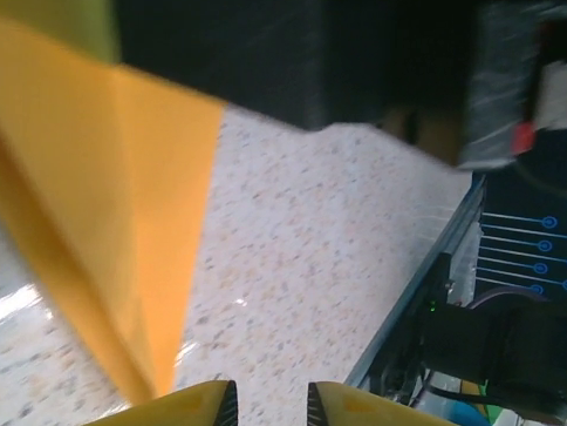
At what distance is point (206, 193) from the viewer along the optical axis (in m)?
0.15

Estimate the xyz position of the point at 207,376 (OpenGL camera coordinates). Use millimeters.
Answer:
(-29, -62, -171)

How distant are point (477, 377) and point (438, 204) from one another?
16.3 centimetres

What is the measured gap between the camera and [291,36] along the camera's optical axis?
0.07 m

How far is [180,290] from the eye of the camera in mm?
150

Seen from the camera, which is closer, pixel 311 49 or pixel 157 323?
pixel 311 49

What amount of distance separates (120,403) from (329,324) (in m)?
0.15

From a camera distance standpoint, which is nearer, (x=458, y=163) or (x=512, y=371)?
(x=458, y=163)

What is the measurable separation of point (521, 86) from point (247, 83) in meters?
0.04

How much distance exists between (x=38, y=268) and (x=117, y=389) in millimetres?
49

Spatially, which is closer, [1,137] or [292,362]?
[1,137]

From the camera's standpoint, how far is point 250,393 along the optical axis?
199mm

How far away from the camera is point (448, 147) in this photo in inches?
2.87

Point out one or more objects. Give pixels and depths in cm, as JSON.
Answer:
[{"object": "folded orange paper", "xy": [114, 189], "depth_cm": 11.9}]

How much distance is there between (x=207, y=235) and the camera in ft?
0.52

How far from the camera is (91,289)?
0.12 meters

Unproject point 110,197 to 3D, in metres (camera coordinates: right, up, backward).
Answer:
(-0.045, 0.004, -0.118)

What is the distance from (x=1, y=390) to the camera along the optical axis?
102 millimetres
